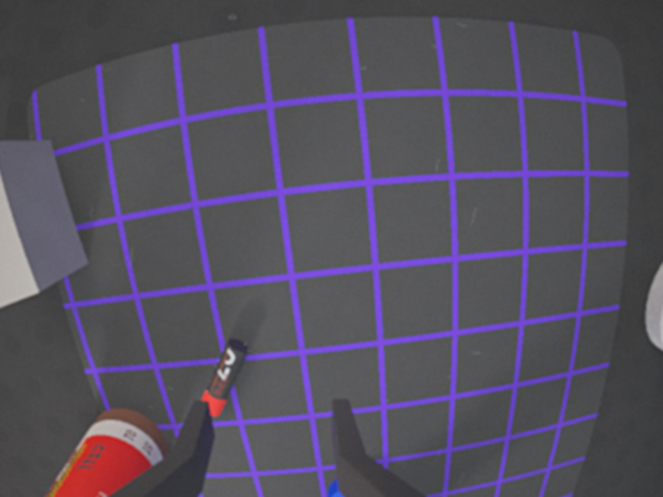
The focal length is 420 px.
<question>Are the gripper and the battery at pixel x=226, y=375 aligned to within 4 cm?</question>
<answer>No.</answer>
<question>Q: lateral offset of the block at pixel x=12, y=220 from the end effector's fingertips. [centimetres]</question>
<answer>Left: 13.0 cm.</answer>
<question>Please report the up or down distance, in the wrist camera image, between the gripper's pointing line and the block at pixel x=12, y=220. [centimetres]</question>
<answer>Up: 6.2 cm.</answer>
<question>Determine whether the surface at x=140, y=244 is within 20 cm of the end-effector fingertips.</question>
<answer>Yes.</answer>
